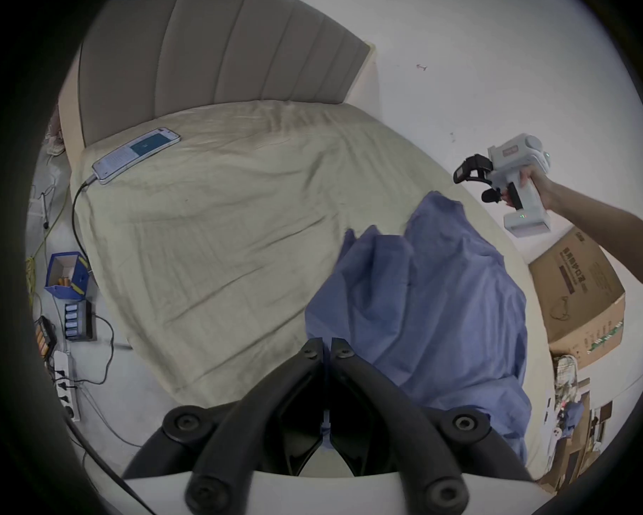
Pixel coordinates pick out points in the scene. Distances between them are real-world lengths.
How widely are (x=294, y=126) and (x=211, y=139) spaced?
20.4cm

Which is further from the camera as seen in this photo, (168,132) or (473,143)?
(473,143)

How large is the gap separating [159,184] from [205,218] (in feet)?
0.295

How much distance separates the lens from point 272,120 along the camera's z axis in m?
0.378

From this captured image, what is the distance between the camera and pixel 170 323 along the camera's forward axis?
0.121m

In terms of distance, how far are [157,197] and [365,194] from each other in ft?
1.022

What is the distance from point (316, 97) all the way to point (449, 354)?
36.33 inches

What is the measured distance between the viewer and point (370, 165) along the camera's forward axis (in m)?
0.418

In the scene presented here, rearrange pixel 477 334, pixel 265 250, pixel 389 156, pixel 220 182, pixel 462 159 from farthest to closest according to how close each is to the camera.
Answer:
pixel 462 159 → pixel 389 156 → pixel 477 334 → pixel 220 182 → pixel 265 250

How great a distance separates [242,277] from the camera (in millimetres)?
169

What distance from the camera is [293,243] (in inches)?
8.40

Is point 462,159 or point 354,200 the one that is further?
point 462,159

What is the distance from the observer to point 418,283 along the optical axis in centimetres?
26.1

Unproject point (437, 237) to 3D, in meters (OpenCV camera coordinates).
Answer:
(0.229, -0.040, 0.355)

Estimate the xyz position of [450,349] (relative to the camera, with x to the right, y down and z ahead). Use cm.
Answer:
(17.1, 12.5, 21.3)

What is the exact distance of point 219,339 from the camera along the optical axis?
132 millimetres

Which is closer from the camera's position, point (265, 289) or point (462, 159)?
point (265, 289)

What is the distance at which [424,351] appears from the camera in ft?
0.658

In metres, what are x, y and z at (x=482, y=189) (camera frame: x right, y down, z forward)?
(0.850, -0.355, 0.796)

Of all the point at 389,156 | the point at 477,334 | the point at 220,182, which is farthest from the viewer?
the point at 389,156

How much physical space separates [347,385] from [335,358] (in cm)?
1.5

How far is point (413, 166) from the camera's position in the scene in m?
0.573

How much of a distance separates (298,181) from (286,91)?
50.5 centimetres
